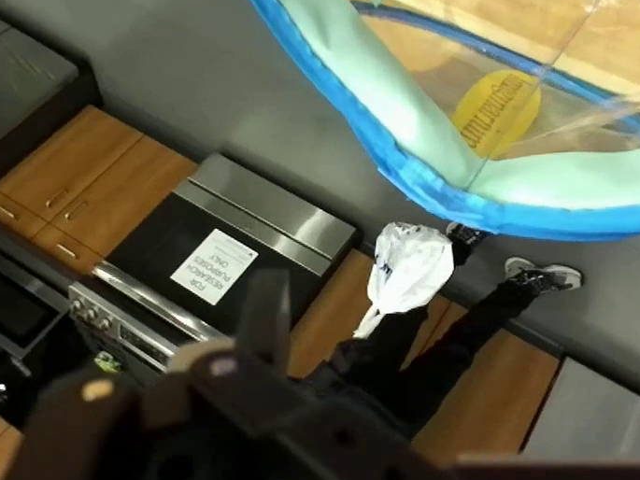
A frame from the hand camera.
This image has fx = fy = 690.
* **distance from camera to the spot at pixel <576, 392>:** 7.5 feet.
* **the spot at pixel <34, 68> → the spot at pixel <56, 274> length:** 3.2 feet.
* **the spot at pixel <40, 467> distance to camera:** 0.3 feet.
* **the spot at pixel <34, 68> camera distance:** 10.0 feet.
